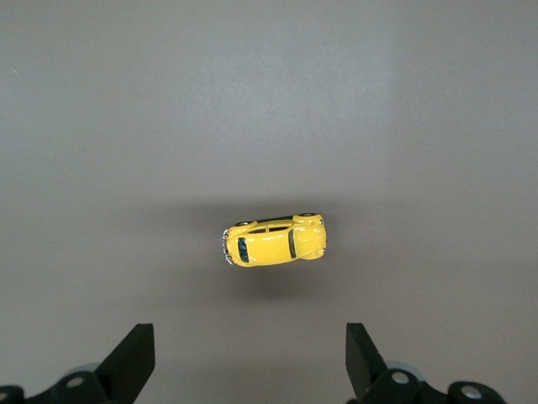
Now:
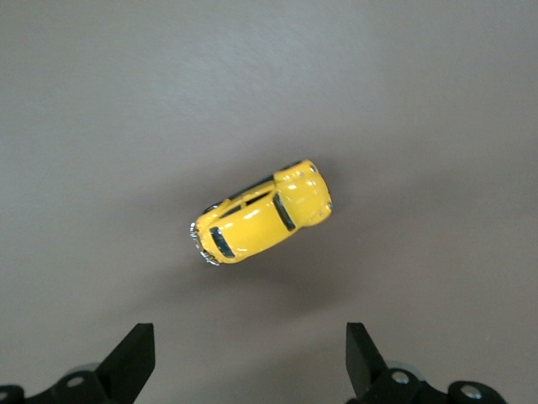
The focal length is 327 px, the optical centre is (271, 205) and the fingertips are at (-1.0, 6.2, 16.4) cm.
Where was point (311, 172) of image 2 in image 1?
[319, 224]
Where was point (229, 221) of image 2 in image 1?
[253, 237]
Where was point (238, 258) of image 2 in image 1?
[248, 264]
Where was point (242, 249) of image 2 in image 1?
[254, 259]
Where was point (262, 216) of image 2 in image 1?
[276, 242]
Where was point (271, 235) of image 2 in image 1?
[278, 256]
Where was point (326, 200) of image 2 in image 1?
[322, 246]
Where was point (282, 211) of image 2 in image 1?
[291, 243]
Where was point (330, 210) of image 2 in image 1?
[323, 254]
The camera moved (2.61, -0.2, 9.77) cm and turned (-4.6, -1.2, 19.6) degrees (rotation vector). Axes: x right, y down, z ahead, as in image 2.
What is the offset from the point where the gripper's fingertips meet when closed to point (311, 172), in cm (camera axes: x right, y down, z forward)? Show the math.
Same point in image 1: (319, 224)
Lens distortion: small
Without the rotation = (319, 224) rotated by (4.6, 1.2, -19.6) degrees = (325, 180)
Shift in x = 325 − 311 = 14 px
Pixels from centre = 325 − 271 = 54 px
Depth = (focal length × move right − pixels from centre × move ahead) ÷ shift = (327 × 2.61 − 54 × 9.77) ÷ 14 = (853.47 − 527.58) ÷ 14 = 325.89 ÷ 14 = 23.3 cm
Right of the camera = (x − centre x) × depth ÷ focal length = (311 − 271) × 23.3 ÷ 327 = 2.9 cm
Down from the camera = (y − centre y) × depth ÷ focal length = (172 − 205) × 23.3 ÷ 327 = -2.4 cm
Offset = (right, down, depth) − fingertips = (2.9, -2.4, 23.3) − (-1.0, 6.2, 16.4) = (3.9, -8.6, 6.9) cm
Would the fingertips close on that exact spot? no
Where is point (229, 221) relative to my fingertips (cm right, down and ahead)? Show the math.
Same point in image 1: (253, 237)
Lens distortion: small
Without the rotation = (253, 237) rotated by (4.6, 1.2, -19.6) degrees = (267, 214)
Shift in x = 267 − 229 = 38 px
Pixels from centre = 267 − 271 = -4 px
Depth = (focal length × move right − pixels from centre × move ahead) ÷ shift = (327 × 2.61 − (-4) × 9.77) ÷ 38 = (853.47 − (-39.08)) ÷ 38 = 892.55 ÷ 38 = 23.5 cm
Right of the camera = (x − centre x) × depth ÷ focal length = (229 − 271) × 23.5 ÷ 327 = -3.0 cm
Down from the camera = (y − centre y) × depth ÷ focal length = (221 − 205) × 23.5 ÷ 327 = 1.1 cm
Offset = (right, down, depth) − fingertips = (-3.0, 1.1, 23.5) − (-1.0, 6.2, 16.4) = (-2.0, -5.1, 7.1) cm
Would the fingertips close on that exact spot? no
